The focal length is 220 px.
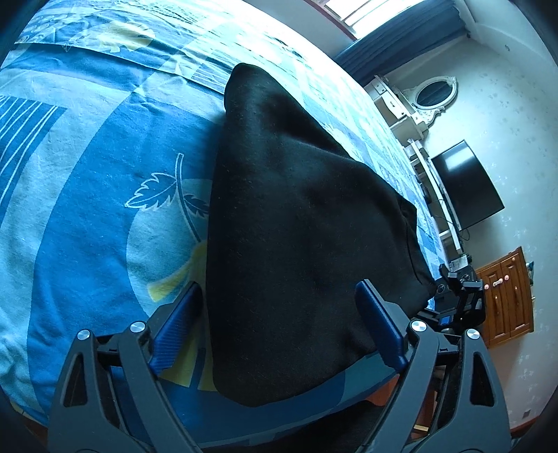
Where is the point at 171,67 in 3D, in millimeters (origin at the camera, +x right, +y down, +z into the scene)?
(-116, -170, 163)

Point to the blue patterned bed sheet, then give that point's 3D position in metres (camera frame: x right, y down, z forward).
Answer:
(98, 167), at (-0.106, -0.034, 0.090)

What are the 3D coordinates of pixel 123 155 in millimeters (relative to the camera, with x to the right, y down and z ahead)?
(-97, -44, 104)

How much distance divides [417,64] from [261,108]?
11.875ft

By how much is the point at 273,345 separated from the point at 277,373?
15 millimetres

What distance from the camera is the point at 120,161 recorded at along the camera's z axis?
0.333 feet

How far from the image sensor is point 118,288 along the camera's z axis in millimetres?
79

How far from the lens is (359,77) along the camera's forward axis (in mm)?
2335

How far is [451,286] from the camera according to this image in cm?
18.4

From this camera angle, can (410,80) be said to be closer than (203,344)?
No

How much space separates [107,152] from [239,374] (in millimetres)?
145

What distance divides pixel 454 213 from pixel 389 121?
1.274 meters

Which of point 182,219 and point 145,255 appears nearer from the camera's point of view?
point 145,255

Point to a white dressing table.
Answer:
[405,112]

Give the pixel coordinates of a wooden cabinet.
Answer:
(506, 296)

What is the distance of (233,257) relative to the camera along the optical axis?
9.5cm

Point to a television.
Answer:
(467, 185)

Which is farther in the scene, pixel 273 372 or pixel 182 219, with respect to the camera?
pixel 182 219

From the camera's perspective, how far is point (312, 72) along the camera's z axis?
520 millimetres

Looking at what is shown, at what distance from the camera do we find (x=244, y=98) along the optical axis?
5.71 inches

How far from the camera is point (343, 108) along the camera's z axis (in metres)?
0.519
